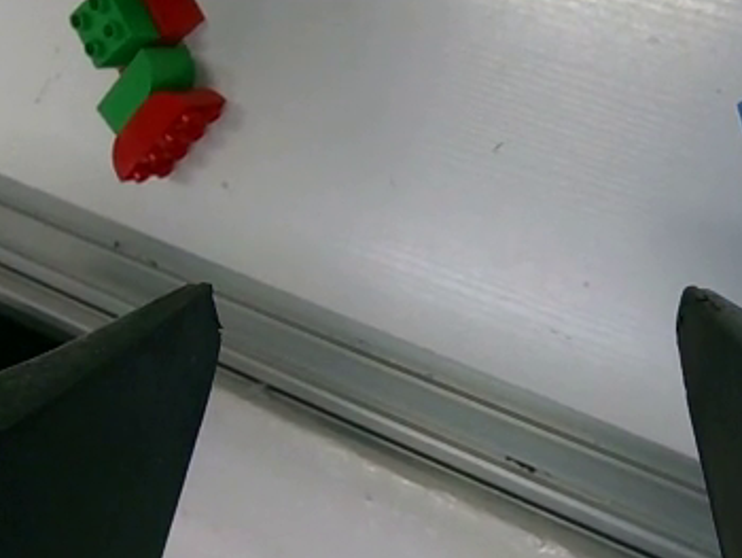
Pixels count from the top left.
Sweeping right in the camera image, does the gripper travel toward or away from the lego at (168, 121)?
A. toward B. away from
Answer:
B. away from
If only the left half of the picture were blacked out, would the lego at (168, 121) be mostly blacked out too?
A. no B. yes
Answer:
B. yes
